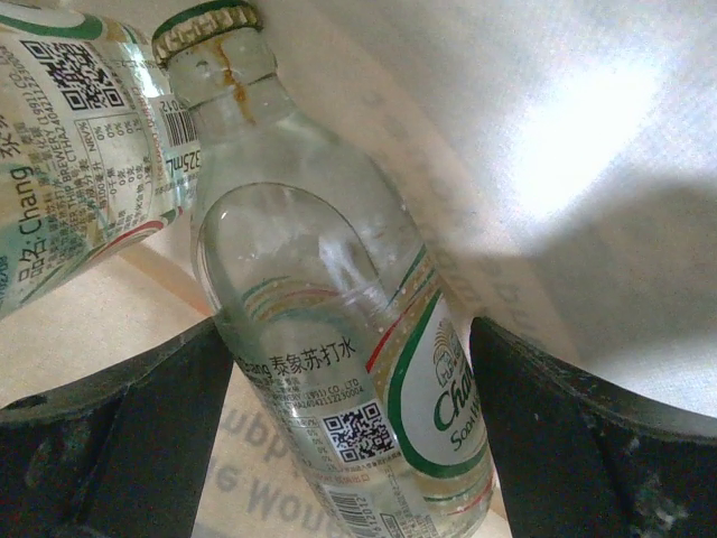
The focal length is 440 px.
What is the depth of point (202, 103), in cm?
10.9
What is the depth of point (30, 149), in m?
0.077
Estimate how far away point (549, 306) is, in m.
0.124
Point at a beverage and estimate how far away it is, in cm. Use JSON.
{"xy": [315, 268], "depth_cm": 10.5}
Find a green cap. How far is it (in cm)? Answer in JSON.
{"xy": [207, 19], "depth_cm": 9.9}
